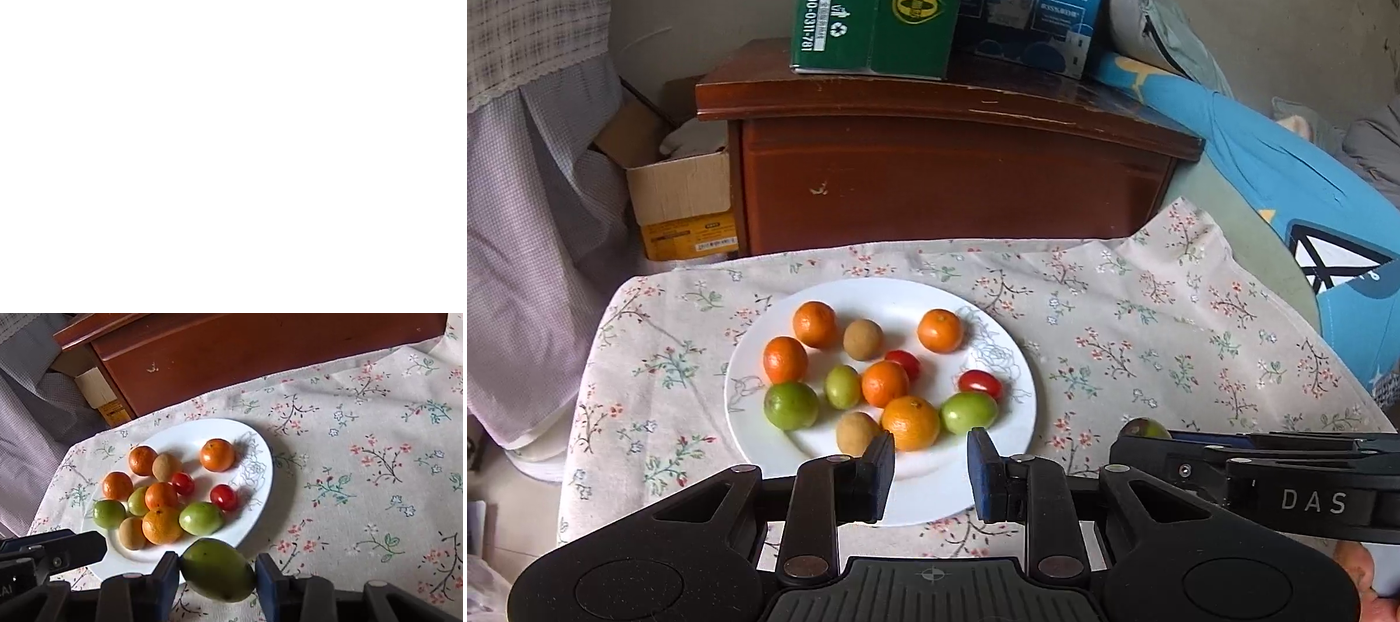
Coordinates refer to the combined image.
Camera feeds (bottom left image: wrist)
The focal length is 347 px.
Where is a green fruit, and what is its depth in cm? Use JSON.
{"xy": [218, 576], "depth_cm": 13.7}
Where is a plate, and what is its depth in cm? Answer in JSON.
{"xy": [259, 492], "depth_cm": 28.4}
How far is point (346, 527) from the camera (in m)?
0.245
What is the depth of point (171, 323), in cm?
36.0
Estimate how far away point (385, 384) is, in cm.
32.9
